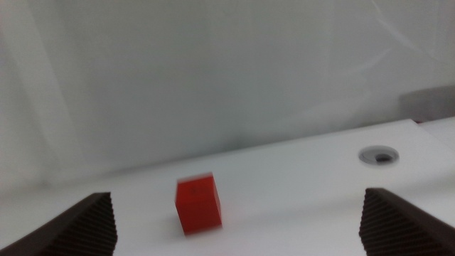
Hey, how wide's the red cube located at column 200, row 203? 5.3 centimeters.
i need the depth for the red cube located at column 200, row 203 39.7 centimeters.
